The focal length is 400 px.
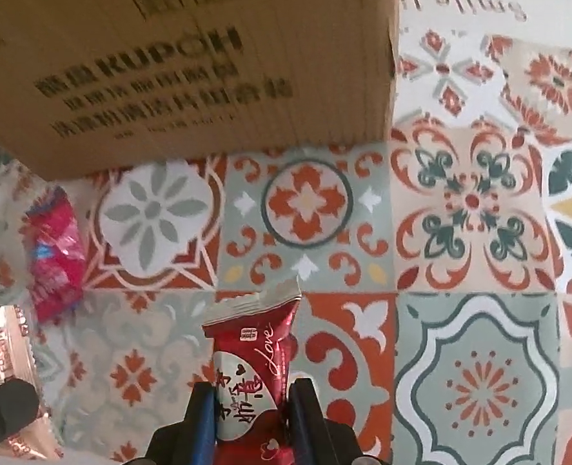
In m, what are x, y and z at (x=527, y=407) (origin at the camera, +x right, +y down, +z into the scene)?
(0.125, 0.082, 0.160)

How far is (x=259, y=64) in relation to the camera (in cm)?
16.2

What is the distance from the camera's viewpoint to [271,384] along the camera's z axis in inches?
4.20

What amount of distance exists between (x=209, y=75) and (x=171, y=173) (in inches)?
3.54

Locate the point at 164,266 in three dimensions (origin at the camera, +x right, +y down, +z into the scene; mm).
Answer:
(-69, 18, 219)

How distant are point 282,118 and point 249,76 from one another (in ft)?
0.114

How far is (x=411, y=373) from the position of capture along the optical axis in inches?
6.99

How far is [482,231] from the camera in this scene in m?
0.197

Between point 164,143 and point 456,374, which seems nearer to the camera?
point 456,374

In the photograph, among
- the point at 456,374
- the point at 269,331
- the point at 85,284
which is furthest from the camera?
the point at 85,284

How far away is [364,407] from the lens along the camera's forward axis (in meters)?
0.175

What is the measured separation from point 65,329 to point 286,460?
179 mm

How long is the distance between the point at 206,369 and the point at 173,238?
78 mm

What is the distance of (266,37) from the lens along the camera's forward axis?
0.479 feet

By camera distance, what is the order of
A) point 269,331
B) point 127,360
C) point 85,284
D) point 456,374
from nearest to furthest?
point 269,331, point 456,374, point 127,360, point 85,284

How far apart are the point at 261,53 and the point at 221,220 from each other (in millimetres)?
100

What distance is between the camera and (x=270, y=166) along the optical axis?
0.756 ft

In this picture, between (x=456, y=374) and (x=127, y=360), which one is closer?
(x=456, y=374)

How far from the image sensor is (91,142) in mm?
211

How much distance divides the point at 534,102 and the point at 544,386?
178 mm

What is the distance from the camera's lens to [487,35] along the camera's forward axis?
0.247 meters

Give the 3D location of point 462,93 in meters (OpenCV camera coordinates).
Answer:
(0.115, -0.093, 0.230)

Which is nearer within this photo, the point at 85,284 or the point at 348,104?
the point at 348,104
